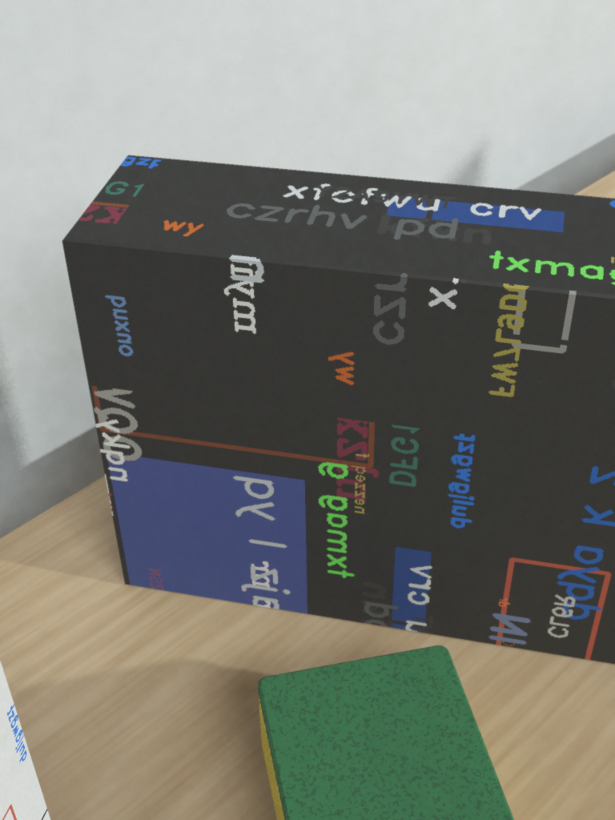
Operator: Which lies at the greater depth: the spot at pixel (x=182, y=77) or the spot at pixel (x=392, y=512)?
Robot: spot at pixel (x=182, y=77)
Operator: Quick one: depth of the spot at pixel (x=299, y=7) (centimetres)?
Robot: 52.4
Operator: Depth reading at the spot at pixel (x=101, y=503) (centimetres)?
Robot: 47.4
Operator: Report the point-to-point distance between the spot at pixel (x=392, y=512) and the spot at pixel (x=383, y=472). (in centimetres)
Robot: 1.9
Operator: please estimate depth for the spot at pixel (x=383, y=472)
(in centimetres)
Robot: 36.6
